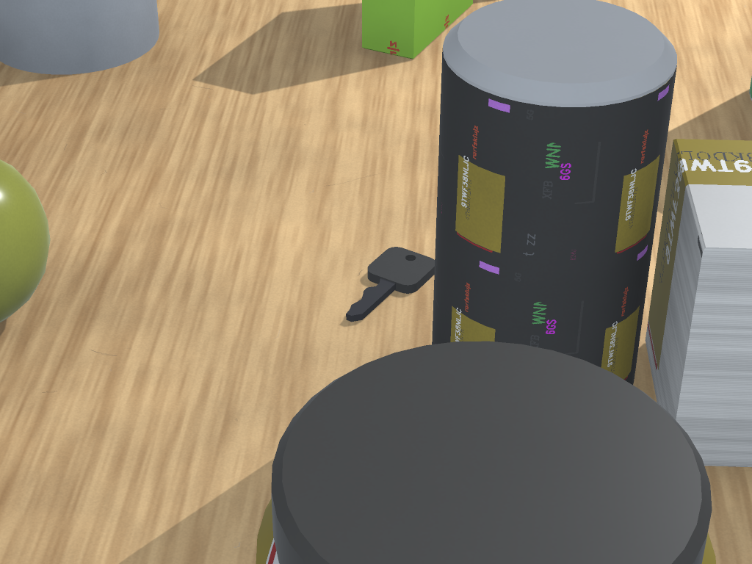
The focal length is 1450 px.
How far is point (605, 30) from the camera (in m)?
0.413
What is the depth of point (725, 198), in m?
0.420
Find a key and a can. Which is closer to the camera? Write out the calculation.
Key: at (391, 277), depth: about 51.9 cm
Can: at (550, 177), depth: about 39.7 cm
Compare the depths: 39.7 < 51.9
Closer: can
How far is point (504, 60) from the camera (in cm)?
39.7
